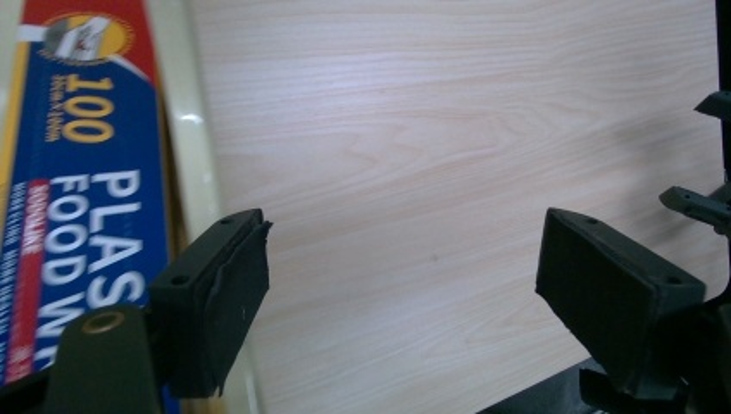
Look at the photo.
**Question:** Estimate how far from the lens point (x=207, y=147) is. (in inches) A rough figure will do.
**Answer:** approximately 5 inches

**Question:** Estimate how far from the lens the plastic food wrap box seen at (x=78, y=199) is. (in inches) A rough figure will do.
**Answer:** approximately 5 inches

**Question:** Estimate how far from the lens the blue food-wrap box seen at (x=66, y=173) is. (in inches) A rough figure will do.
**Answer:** approximately 5 inches

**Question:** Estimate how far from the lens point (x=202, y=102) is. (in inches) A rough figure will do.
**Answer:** approximately 5 inches

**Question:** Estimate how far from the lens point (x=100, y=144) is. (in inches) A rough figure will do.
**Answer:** approximately 5 inches

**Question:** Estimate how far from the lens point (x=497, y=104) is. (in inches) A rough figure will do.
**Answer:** approximately 13 inches

